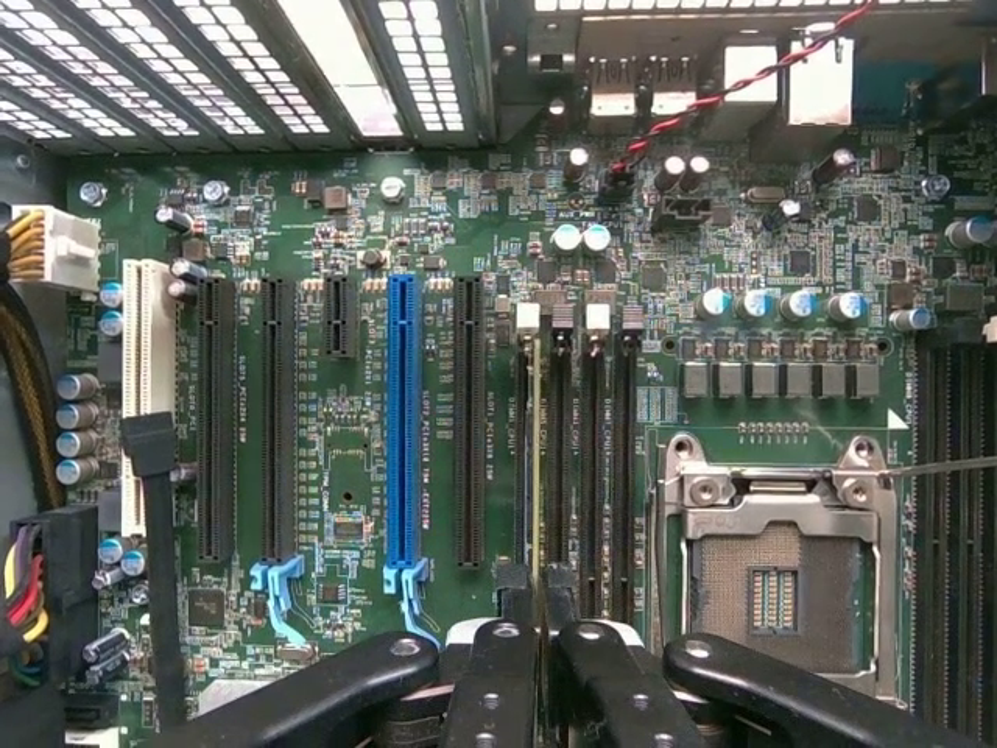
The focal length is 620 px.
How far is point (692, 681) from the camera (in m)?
0.097
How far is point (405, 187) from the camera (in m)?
0.199
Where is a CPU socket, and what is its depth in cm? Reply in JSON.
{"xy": [770, 577], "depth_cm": 19.0}
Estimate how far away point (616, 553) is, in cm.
19.1
